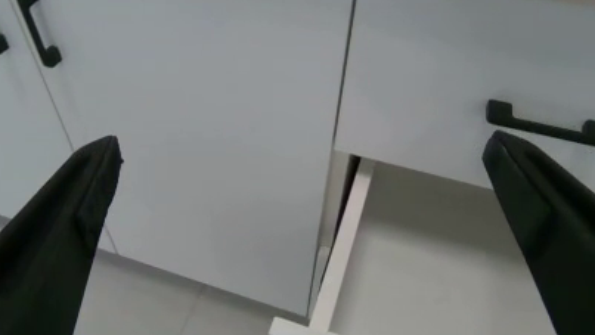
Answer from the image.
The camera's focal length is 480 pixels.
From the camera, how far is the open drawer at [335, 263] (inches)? 18.9 inches.
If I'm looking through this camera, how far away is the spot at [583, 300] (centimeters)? 9.2 centimeters.
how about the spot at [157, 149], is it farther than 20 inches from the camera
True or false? True.
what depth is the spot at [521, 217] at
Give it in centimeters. 11.4 centimeters.
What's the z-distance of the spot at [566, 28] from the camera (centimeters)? 38.6 centimeters.
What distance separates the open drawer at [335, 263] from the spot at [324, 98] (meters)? 0.168 meters.
